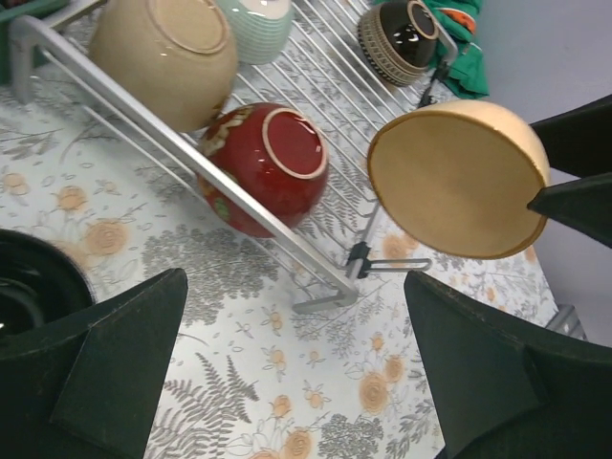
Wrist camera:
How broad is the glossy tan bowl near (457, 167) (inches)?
4.2 inches.
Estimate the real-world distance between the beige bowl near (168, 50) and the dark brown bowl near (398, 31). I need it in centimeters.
30.9 centimeters.
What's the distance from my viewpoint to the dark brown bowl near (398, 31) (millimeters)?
446 millimeters.
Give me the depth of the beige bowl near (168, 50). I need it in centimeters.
25.0 centimeters.
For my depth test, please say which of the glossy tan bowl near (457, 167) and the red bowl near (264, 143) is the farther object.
The red bowl.
